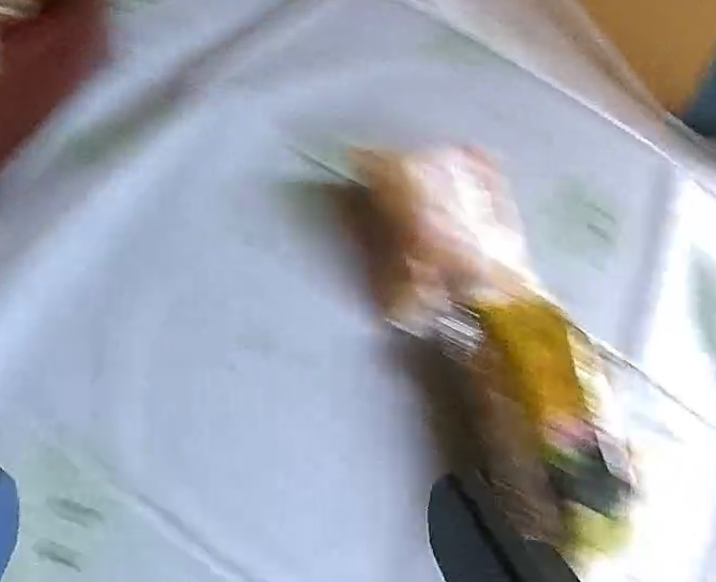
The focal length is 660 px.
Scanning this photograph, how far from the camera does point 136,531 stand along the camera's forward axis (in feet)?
0.596

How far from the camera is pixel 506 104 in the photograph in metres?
0.363

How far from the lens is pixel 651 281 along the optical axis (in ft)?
1.023

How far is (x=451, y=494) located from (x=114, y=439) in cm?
13.1

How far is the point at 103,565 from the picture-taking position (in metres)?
0.172

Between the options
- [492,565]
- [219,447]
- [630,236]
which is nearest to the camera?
[492,565]

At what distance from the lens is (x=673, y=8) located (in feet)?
2.412

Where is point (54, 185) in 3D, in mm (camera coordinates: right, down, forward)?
(-124, -44, 249)

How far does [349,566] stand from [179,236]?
0.139 meters

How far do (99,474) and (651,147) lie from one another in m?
0.361

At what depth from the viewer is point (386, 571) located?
7.81 inches

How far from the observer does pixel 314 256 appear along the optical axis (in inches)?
10.34

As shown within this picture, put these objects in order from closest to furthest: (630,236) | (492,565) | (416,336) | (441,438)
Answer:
(492,565), (441,438), (416,336), (630,236)

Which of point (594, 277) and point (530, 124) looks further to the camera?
point (530, 124)

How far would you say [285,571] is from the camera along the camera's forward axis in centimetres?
18.9

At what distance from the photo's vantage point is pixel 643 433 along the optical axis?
259 mm

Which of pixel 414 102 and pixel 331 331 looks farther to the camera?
pixel 414 102

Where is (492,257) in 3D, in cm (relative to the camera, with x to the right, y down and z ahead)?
(5.5, -1.3, 26.7)

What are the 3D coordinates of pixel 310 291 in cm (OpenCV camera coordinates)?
(-1.8, 0.0, 25.3)

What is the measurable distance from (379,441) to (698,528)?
14.7 cm

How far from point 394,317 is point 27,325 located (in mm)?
137

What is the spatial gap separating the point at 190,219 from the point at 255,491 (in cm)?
11.3

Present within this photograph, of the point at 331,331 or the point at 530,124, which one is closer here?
the point at 331,331
